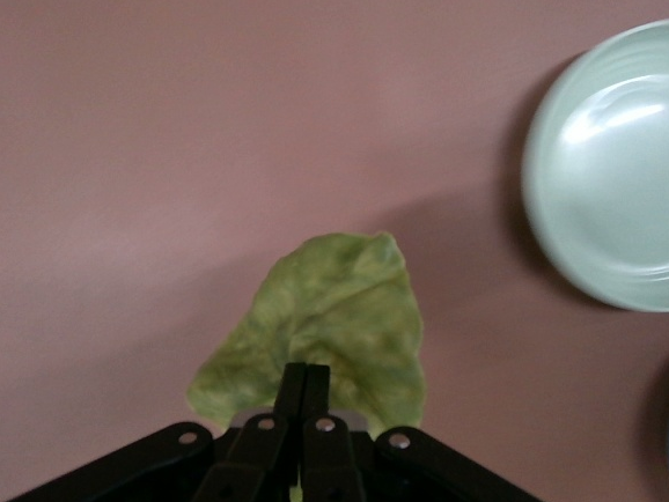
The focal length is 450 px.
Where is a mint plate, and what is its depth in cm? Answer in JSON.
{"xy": [625, 183], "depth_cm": 33.3}
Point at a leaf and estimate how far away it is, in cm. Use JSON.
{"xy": [331, 322], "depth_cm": 15.4}
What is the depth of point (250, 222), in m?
0.341
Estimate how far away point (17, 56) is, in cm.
33.3
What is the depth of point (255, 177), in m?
0.338
